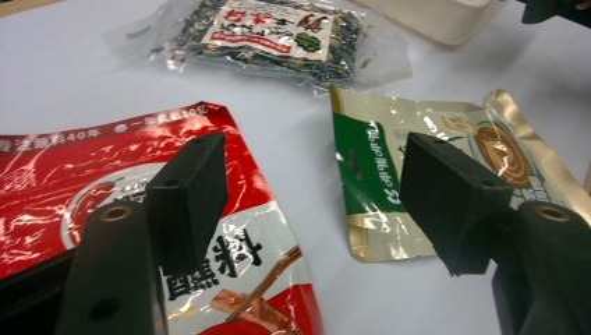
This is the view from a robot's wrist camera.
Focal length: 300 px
Range to the red packet at (105,182), in metres?
Answer: About 0.192 m from the camera.
Is the seaweed bag at (272,35) more remote from the camera than the beige-green pouch at (370,168)?
Answer: yep
How far is the spot at pixel (464,211) from where the picture was taken, in metres?
Answer: Around 0.077 m.
